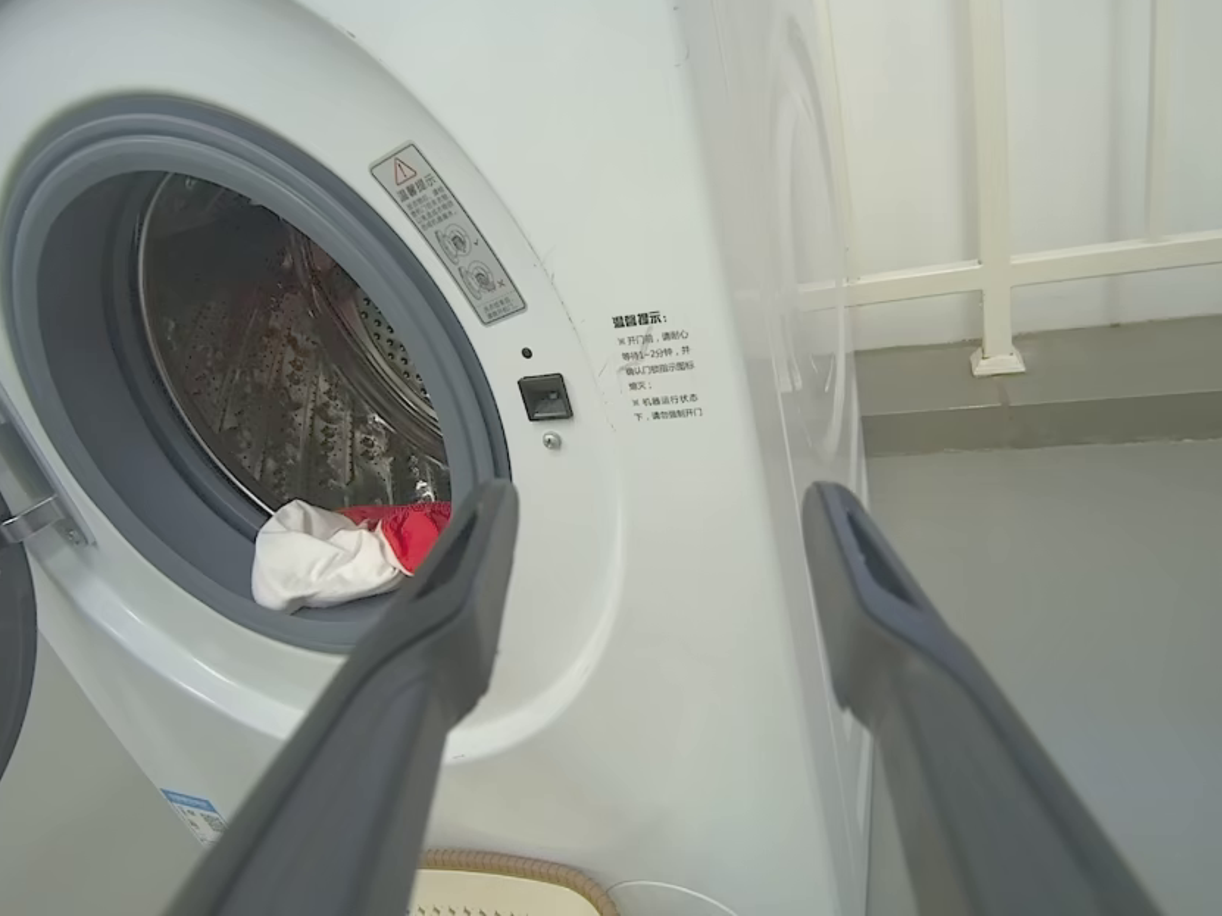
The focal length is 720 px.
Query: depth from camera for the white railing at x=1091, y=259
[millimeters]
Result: 944
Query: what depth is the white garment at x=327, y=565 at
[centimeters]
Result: 46.5
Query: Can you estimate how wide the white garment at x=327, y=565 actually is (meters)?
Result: 0.087
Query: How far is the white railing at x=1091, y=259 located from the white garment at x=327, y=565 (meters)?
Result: 0.975
